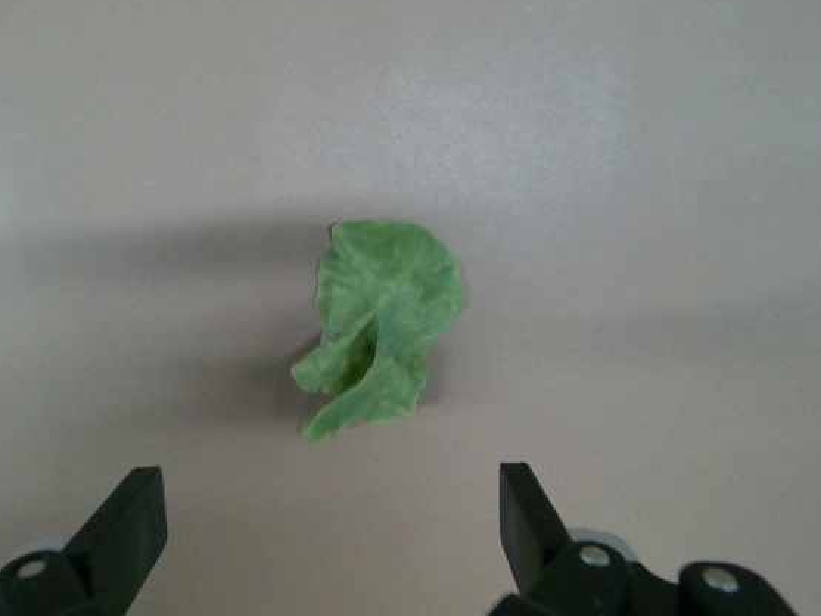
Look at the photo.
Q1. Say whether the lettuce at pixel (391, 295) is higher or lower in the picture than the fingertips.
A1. Higher

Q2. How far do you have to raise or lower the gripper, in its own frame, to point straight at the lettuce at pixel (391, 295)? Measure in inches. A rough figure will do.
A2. up 1

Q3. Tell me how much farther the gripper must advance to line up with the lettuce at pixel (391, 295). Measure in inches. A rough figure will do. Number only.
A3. 6

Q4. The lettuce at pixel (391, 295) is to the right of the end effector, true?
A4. Yep

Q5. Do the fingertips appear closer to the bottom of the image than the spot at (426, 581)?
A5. Nope

